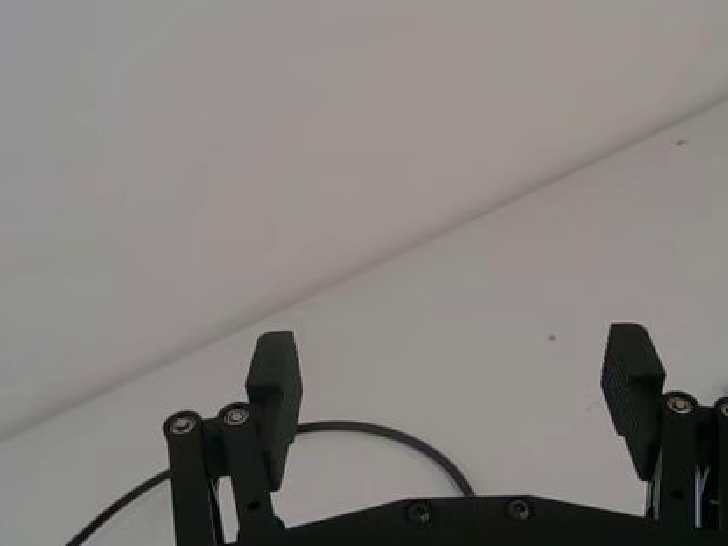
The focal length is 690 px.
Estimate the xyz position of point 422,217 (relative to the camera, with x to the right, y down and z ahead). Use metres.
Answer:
(0.049, -0.045, 0.571)

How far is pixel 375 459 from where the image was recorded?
1.243 feet

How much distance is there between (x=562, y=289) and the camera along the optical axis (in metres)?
0.482

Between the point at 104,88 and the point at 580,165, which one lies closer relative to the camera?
the point at 104,88

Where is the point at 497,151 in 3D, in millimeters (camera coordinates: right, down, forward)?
(114, -103, 583)

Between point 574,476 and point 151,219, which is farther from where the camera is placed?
point 151,219

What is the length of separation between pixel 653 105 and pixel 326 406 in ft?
1.482

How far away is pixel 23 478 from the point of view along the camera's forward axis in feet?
1.453

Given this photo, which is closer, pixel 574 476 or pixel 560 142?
pixel 574 476

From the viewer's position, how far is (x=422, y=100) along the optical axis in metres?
0.530

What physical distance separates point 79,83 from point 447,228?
296 millimetres

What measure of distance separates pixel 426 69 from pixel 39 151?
10.53 inches

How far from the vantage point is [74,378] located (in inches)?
19.31

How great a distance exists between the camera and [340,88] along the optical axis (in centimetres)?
49.5

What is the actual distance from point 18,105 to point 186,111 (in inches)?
3.66

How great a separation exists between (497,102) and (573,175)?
12.1 centimetres

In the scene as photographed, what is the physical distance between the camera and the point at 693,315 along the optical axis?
0.423m

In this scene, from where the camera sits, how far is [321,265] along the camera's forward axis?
0.545 m

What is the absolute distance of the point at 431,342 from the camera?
0.462 metres

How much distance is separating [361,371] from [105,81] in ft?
0.766

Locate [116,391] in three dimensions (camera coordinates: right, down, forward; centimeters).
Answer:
(-17.5, 8.5, 50.5)
